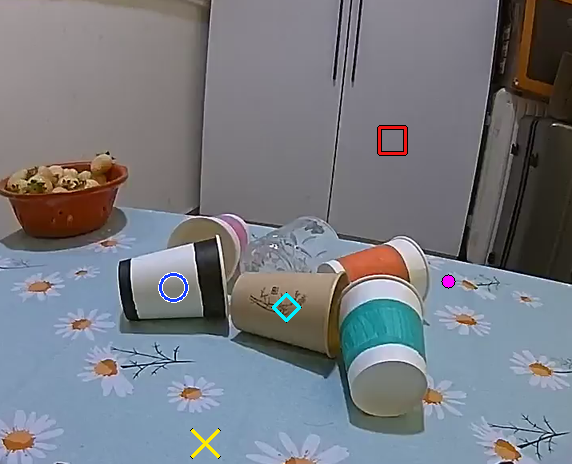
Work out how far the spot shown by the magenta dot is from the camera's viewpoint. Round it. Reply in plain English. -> 57 cm from the camera.
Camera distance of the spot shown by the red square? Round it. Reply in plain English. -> 169 cm, roughly.
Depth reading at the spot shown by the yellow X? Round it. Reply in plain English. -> Depth: 29 cm.
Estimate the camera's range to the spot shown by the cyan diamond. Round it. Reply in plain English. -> I'd estimate 38 cm.
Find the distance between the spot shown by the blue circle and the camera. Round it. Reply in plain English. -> 40 cm.
